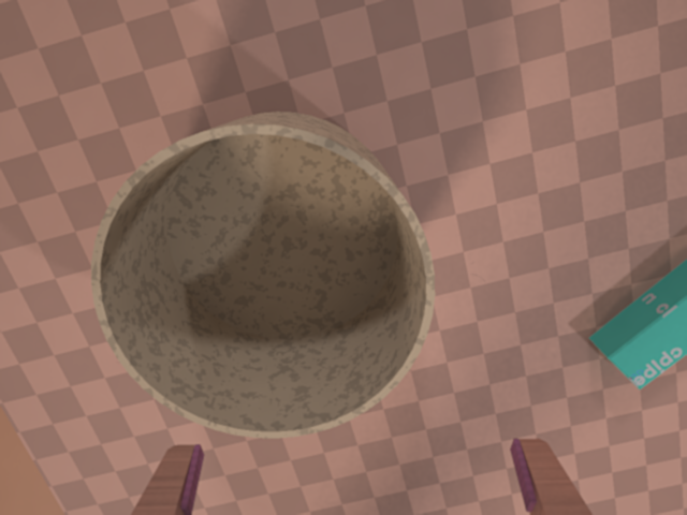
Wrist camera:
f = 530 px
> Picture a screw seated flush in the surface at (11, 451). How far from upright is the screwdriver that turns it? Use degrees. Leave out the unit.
0
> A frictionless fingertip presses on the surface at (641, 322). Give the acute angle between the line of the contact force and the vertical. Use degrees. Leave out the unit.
89
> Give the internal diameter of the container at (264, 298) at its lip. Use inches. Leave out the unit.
3.9
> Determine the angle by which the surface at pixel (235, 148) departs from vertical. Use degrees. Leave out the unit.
90
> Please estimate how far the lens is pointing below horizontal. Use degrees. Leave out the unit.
70
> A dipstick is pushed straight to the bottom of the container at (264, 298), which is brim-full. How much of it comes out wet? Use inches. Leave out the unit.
2.4
